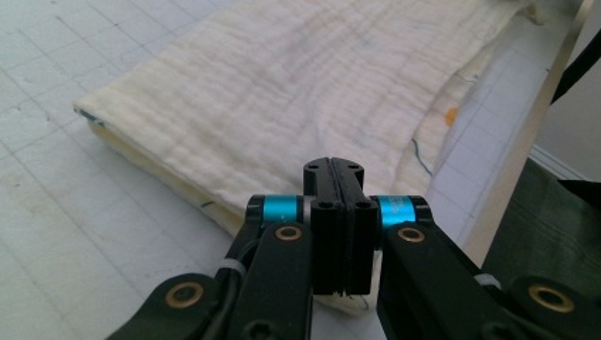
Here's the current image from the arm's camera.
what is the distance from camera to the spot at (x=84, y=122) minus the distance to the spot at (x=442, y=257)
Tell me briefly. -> Something like 77 mm.
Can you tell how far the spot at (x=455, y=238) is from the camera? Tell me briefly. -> It's about 141 mm away.
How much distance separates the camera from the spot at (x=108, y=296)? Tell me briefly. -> Close to 106 mm.
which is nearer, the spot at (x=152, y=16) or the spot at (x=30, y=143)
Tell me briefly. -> Closer: the spot at (x=30, y=143)
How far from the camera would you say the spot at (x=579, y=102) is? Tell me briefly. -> It's roughly 853 mm from the lens.
